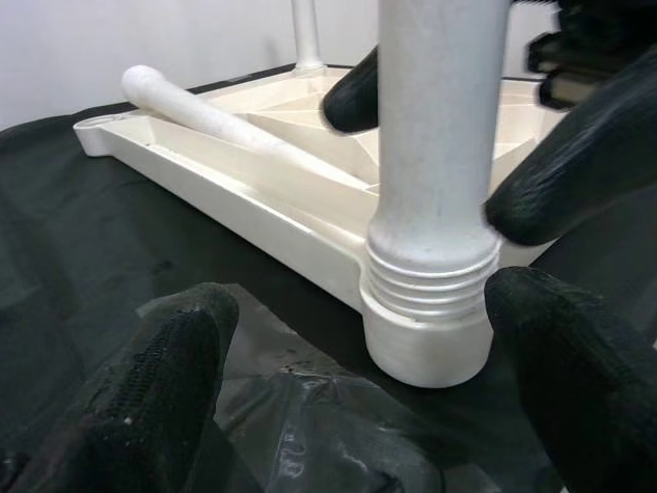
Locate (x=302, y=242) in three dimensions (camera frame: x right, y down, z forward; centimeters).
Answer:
(-1.3, -0.2, 21.4)

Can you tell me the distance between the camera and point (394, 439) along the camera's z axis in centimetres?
15.6

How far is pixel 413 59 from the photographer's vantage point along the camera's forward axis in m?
0.12

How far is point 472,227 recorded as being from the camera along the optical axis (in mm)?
138

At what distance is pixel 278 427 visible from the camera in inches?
6.38

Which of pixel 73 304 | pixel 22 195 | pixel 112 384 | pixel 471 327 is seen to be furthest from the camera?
pixel 22 195

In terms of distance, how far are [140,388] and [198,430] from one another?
0.054ft

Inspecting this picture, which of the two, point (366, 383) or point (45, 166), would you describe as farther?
point (45, 166)

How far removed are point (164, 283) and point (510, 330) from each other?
217 mm

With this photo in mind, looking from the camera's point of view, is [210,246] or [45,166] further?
[45,166]

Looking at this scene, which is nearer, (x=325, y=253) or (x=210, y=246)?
(x=325, y=253)

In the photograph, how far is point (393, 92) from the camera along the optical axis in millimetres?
125

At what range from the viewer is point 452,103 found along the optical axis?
0.12m

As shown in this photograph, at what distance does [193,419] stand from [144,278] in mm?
210

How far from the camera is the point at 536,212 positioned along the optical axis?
8.7cm

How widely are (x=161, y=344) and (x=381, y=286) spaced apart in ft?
0.32

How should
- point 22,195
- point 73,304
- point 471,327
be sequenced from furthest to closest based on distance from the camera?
1. point 22,195
2. point 73,304
3. point 471,327

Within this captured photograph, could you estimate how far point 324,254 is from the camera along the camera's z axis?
0.666ft

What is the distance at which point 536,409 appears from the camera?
3.03 inches

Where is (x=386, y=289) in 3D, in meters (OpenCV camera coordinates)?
(0.021, 0.015, 0.154)

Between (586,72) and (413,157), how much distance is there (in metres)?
0.07

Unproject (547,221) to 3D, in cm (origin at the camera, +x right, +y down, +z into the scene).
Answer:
(4.6, -0.5, 8.7)

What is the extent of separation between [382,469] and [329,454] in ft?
0.06
